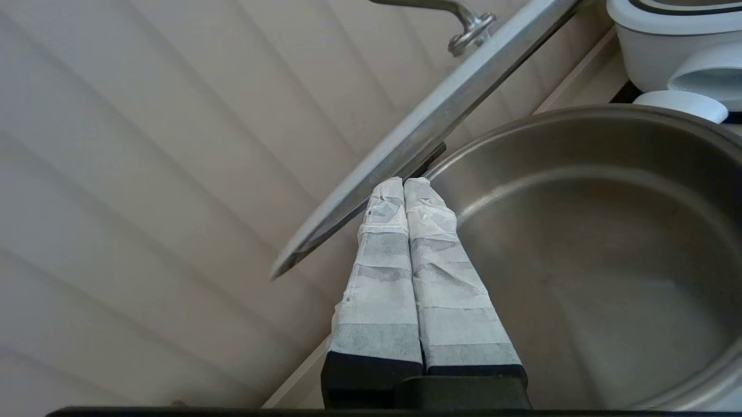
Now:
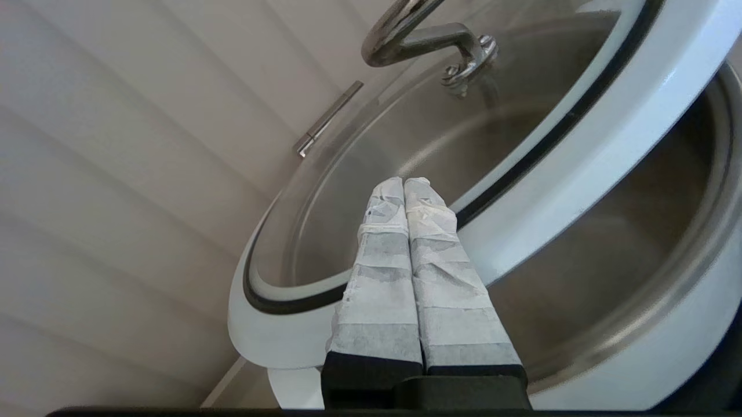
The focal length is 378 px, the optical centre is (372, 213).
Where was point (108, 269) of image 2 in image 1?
[200, 279]
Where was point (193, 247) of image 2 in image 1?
[271, 265]
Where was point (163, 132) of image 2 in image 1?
[263, 164]
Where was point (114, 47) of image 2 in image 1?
[237, 91]
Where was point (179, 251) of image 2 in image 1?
[260, 267]
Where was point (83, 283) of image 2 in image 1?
[179, 290]
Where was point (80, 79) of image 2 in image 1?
[206, 116]
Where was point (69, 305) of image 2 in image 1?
[166, 308]
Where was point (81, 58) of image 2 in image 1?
[210, 100]
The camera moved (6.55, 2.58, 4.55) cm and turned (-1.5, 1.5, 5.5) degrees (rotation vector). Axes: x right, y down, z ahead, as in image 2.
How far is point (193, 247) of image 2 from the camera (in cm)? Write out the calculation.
Same point in image 1: (271, 265)
Lens distortion: small
With the camera's turn undone = (271, 265) rotated by (1.5, -1.5, -5.5) degrees = (266, 265)
Parallax in x = 266 - 193 = 73 px
Pixels from centre = 266 - 372 = -106 px
Depth = (focal length × move right - pixels from centre × move ahead) / parallax = (378 × 6.55 - (-106) × 4.55) / 73 = (2475.9 - (-482.3)) / 73 = 2958.2 / 73 = 40.5 cm
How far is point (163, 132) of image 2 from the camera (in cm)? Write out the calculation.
Same point in image 1: (263, 164)
Lens distortion: small
With the camera's turn undone = (263, 164) rotated by (1.5, -1.5, -5.5) degrees = (247, 165)
Parallax in x = 247 - 163 = 84 px
Pixels from centre = 247 - 372 = -125 px
Depth = (focal length × move right - pixels from centre × move ahead) / parallax = (378 × 6.55 - (-125) × 4.55) / 84 = (2475.9 - (-568.75)) / 84 = 3044.65 / 84 = 36.2 cm
